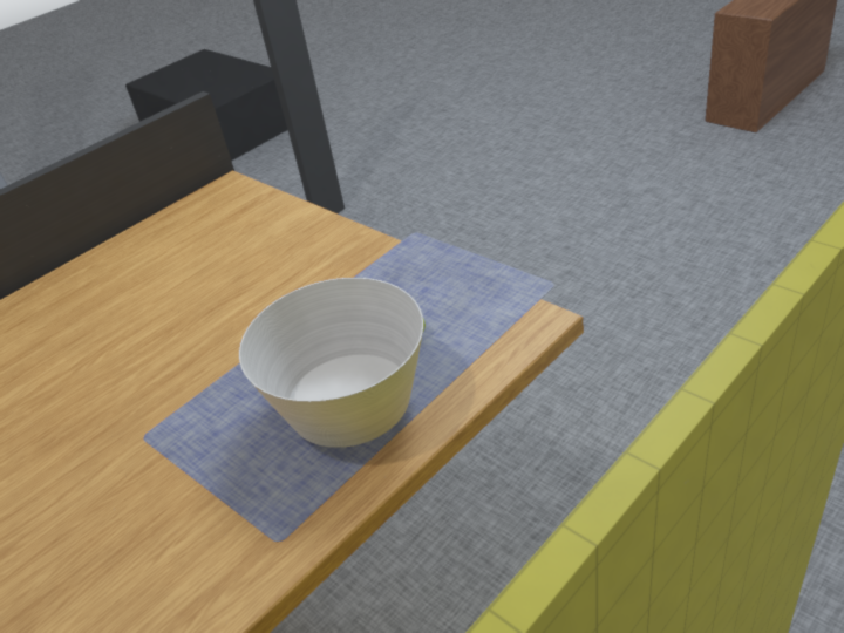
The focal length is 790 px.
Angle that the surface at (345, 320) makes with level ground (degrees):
74°
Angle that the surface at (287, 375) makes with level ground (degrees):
73°
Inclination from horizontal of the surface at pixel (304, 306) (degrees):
74°
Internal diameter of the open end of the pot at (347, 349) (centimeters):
19.4 cm
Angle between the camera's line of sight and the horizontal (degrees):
39°
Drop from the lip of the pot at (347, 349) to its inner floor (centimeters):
9.4 cm
